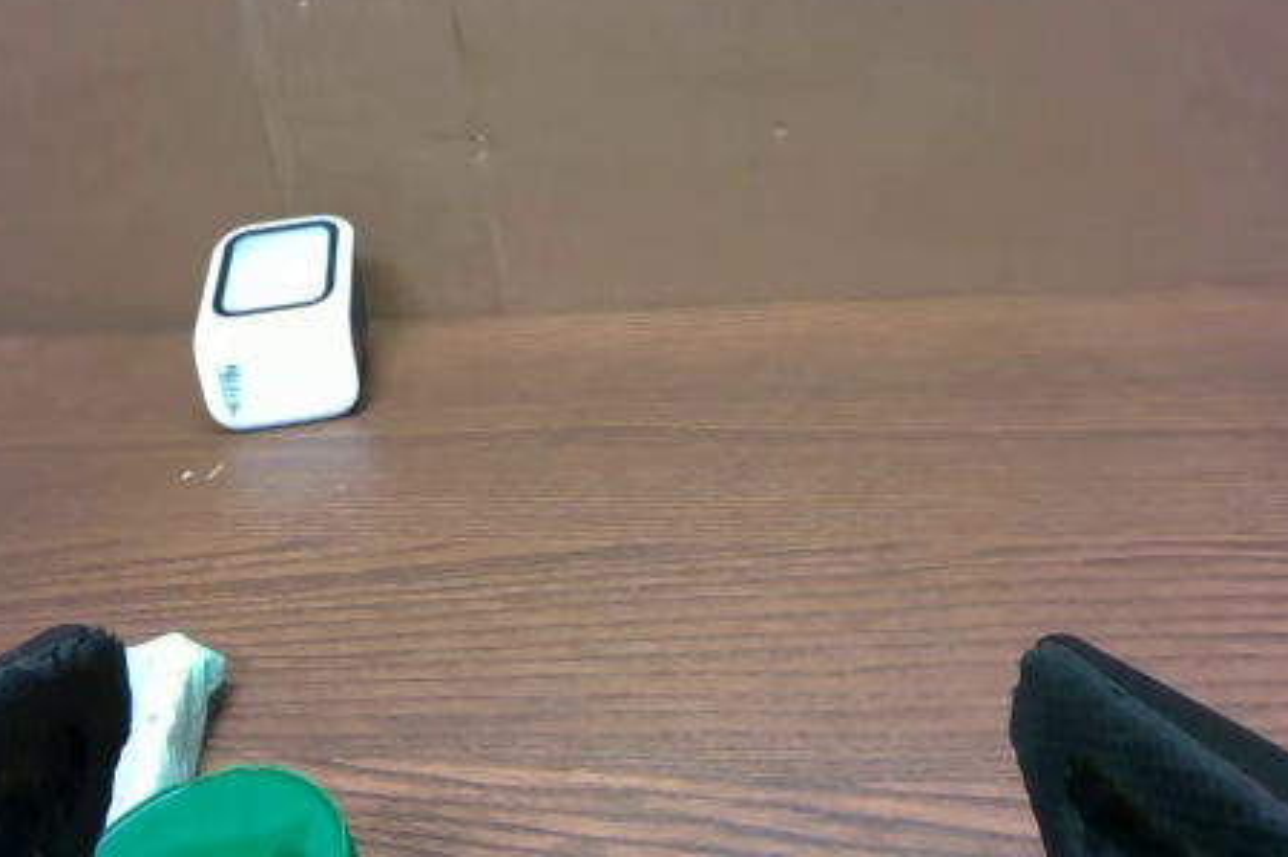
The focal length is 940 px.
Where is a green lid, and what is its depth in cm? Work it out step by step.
Location: (251, 812)
Edges: (130, 812), (337, 812)
Size in pixels = 337 - 130 = 207 px
Real size ≈ 4.8 cm
Depth = focal length * real size / size in pixels = 940 * 4.8 / 207 = 21.8 cm
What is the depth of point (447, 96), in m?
0.60
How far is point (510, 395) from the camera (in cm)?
54.6
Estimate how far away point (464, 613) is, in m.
0.38
